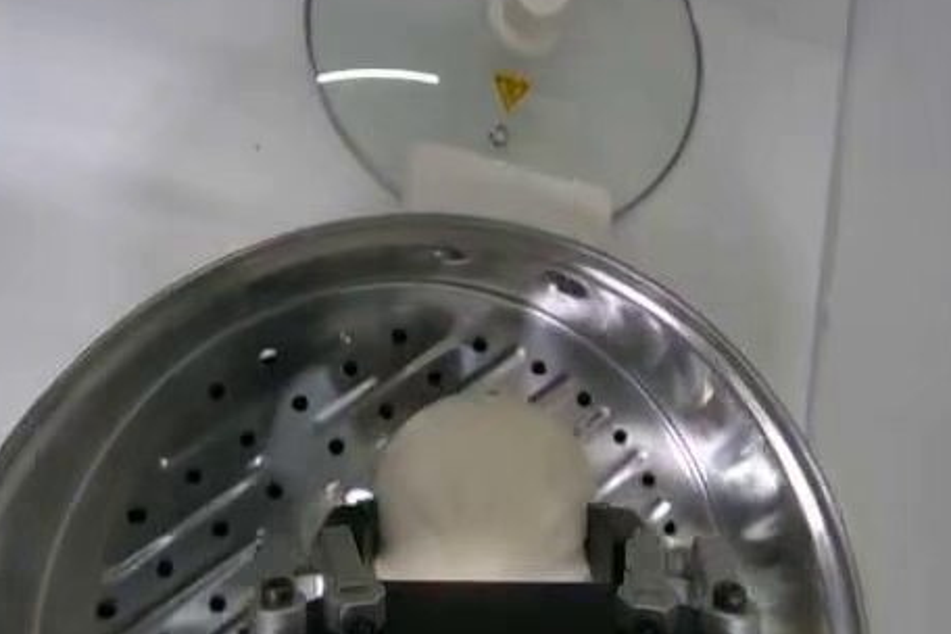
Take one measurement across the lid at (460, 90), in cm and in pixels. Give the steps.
True size ~ 28.2 cm
Endpoints: (318, 90), (697, 90)
Apparent size = 697 - 318 = 379 px
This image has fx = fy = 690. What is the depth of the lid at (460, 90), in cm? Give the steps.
Distance = focal length * true size / apparent size = 690 * 28.2 / 379 = 51.3 cm
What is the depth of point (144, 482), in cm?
26.3
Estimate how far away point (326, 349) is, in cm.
28.4
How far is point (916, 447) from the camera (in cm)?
50.8
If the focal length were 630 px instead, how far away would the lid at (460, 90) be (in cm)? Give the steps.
Distance = focal length * true size / apparent size = 630 * 28.2 / 379 = 46.9 cm
